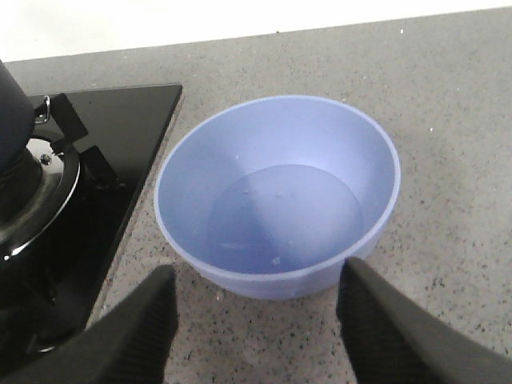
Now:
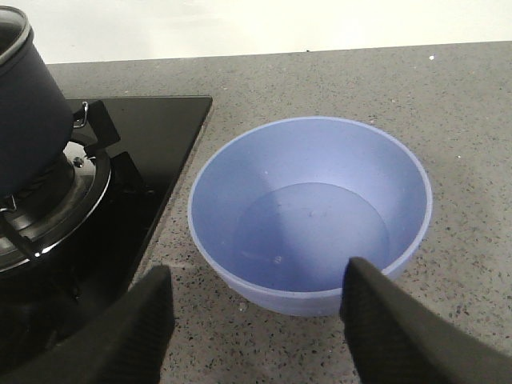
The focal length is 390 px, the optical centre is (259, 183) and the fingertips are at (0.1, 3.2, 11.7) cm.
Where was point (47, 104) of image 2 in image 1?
[5, 101]
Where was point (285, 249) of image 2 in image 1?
[260, 233]
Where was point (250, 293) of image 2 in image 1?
[225, 281]
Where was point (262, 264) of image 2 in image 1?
[236, 250]
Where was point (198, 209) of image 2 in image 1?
[167, 199]
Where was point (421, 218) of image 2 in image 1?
[389, 192]
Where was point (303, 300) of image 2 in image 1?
[279, 282]
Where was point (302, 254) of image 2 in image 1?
[277, 236]
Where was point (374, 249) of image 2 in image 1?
[348, 227]
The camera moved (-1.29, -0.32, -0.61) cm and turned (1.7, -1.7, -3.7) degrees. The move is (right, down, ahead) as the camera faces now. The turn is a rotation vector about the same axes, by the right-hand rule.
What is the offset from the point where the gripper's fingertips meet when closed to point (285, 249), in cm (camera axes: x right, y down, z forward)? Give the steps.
Same point in image 1: (260, 233)
Lens distortion: small
Corrected for the turn = (260, 233) rotated by (-1.7, 1.7, 3.7) degrees = (268, 245)
Disparity in x = 268 - 285 = -17 px
Pixels from centre = 268 - 259 = 9 px
Depth = (focal length × move right - pixels from centre × move ahead) / disparity = (390 × (-1.29) - 9 × (-0.61)) / (-17) = (-503.1 - (-5.49)) / (-17) = -497.61 / (-17) = 29.3 cm
Right of the camera = (x - centre x) × depth / focal length = (285 - 259) × 29.3 / 390 = 2.0 cm
Down from the camera = (y - centre y) × depth / focal length = (249 - 183) × 29.3 / 390 = 5.0 cm
From the fingertips = (right, down, depth) - fingertips = (2.0, 5.0, 29.3) - (0.1, 3.2, 11.7) = (1.9, 1.8, 17.6) cm
Between the fingers? no
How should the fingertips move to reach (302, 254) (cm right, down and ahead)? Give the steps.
Same point in image 1: (277, 236)
Lens distortion: small
Corrected for the turn = (277, 236) rotated by (-1.7, 1.7, 3.7) degrees = (285, 249)
Disparity in x = 285 - 302 = -17 px
Pixels from centre = 285 - 259 = 26 px
Depth = (focal length × move right - pixels from centre × move ahead) / disparity = (390 × (-1.29) - 26 × (-0.61)) / (-17) = (-503.1 - (-15.86)) / (-17) = -487.24 / (-17) = 28.7 cm
Right of the camera = (x - centre x) × depth / focal length = (302 - 259) × 28.7 / 390 = 3.2 cm
Down from the camera = (y - centre y) × depth / focal length = (254 - 183) × 28.7 / 390 = 5.2 cm
From the fingertips = (right, down, depth) - fingertips = (3.2, 5.2, 28.7) - (0.1, 3.2, 11.7) = (3.1, 2.0, 17.0) cm
Between the fingers? no
